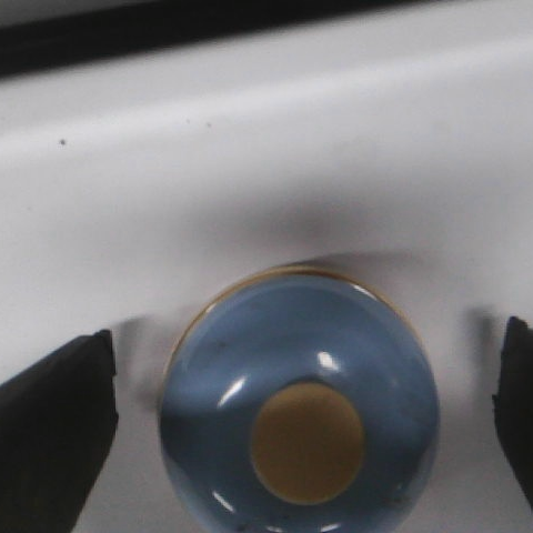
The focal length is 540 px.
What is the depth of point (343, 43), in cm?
15.2
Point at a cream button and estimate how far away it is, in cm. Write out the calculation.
Location: (308, 442)
Opposite edges: (251, 443), (364, 443)
Size in the image = 364 - 251 = 113 px
Real size ≈ 2.0 cm
Distance from the camera = focal length × real size / size in the image = 540 × 2.0 / 113 = 9.6 cm
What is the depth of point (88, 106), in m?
0.15
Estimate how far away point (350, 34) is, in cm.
15.2
